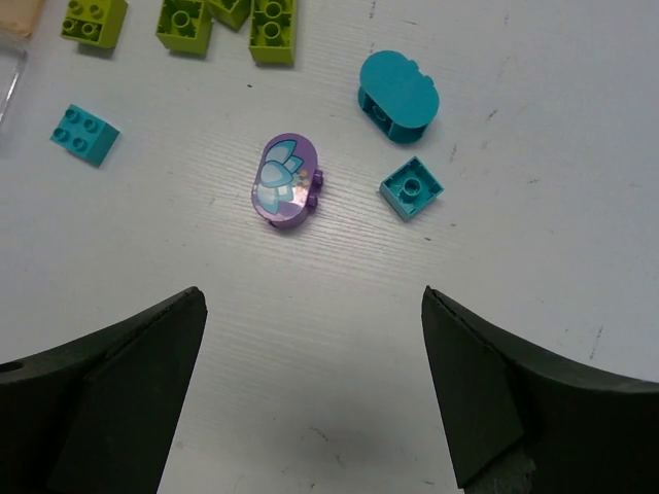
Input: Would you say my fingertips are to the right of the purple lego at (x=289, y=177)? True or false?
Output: True
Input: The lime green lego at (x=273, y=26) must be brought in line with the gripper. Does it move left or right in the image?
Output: right
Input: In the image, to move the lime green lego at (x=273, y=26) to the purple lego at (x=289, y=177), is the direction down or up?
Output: down
